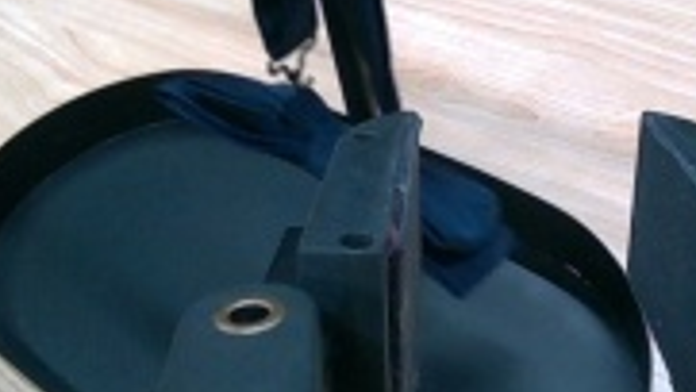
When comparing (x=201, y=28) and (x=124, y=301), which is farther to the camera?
(x=201, y=28)

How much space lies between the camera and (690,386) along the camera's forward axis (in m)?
0.084

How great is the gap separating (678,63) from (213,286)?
0.240 metres

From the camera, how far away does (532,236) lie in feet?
1.042

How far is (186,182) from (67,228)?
0.054 metres

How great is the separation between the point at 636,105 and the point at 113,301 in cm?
24.2

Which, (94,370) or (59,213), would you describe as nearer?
(94,370)

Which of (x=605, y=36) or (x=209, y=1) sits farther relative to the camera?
(x=209, y=1)

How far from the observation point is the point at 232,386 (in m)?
0.064

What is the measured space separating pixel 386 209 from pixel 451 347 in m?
0.229

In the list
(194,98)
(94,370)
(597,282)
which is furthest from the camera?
(94,370)

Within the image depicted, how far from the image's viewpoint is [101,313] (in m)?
0.347

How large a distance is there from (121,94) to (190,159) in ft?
0.150

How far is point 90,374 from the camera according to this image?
326 mm

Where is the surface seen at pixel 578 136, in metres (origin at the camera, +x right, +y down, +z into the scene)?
(0.104, -0.027, 0.366)

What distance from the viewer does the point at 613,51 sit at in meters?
0.404

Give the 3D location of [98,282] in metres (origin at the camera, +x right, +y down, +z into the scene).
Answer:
(-0.100, 0.035, 0.358)

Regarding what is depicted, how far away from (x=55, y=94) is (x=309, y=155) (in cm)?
25.1

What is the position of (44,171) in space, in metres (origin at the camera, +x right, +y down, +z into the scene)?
(-0.138, -0.012, 0.408)

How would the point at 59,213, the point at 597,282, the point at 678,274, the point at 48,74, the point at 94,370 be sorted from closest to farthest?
the point at 678,274, the point at 597,282, the point at 94,370, the point at 59,213, the point at 48,74

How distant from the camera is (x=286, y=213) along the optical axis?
0.364 metres

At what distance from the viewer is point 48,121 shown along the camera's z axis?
0.398m

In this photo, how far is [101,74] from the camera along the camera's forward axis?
0.469 metres
